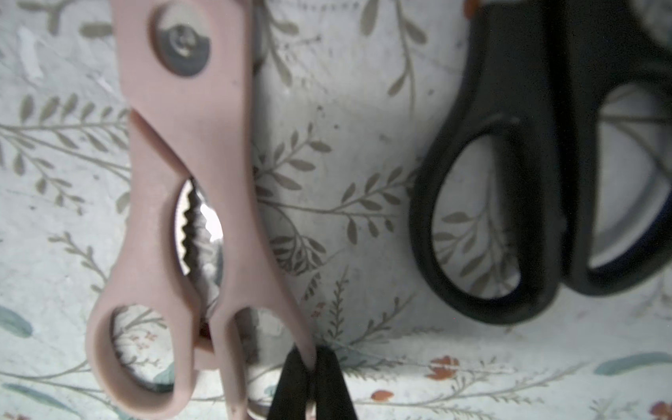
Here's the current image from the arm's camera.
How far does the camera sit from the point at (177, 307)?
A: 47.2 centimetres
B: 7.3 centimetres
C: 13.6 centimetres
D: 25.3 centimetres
B
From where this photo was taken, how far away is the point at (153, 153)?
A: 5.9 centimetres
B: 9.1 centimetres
A
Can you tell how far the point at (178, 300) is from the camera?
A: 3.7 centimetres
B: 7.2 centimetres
B
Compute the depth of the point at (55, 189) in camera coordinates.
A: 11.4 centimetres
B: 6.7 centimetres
B
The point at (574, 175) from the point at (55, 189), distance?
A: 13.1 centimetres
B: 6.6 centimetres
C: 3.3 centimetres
A
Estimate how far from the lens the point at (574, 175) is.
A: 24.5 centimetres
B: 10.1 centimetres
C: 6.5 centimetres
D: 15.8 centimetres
C
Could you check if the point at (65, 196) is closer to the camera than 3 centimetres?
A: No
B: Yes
A
